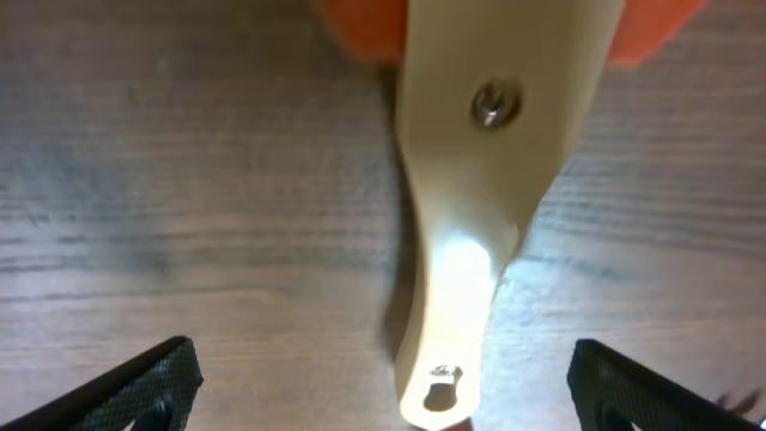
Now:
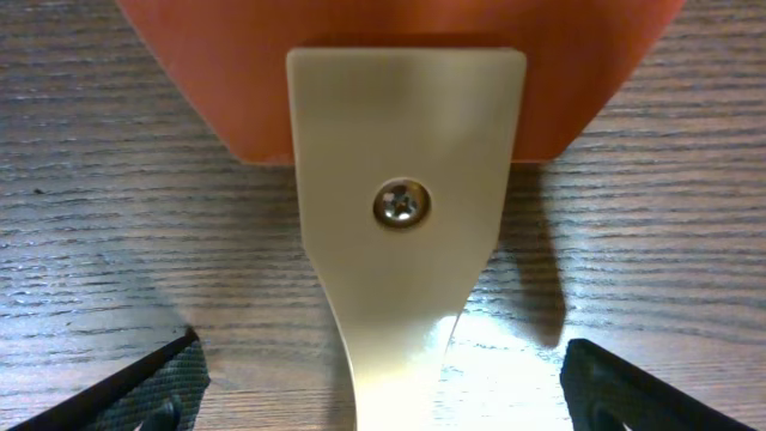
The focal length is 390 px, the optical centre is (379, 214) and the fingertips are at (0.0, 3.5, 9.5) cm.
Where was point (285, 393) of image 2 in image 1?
[346, 300]
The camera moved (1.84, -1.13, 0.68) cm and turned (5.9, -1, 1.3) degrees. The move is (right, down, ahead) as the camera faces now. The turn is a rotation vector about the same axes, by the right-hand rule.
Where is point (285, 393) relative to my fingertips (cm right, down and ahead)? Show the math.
Match in image 1: (346, 300)
Lens distortion: small
With the camera's turn undone = (346, 300) rotated by (-5.9, 1, -1.3) degrees = (354, 344)
Parallax in x = 354 − 285 = 69 px
Pixels from centre = 354 − 379 = -25 px
Depth = (focal length × move right − pixels from centre × move ahead) / parallax = (390 × 1.84 − (-25) × 0.68) / 69 = (717.6 − (-17)) / 69 = 734.6 / 69 = 10.6 cm
Right of the camera = (x − centre x) × depth / focal length = (285 − 379) × 10.6 / 390 = -2.6 cm
Down from the camera = (y − centre y) × depth / focal length = (393 − 214) × 10.6 / 390 = 4.9 cm
From the fingertips = (right, down, depth) − fingertips = (-2.6, 4.9, 10.6) − (0.0, 3.5, 9.5) = (-2.6, 1.4, 1.1) cm
If I closed now, would that point be between the fingertips? no
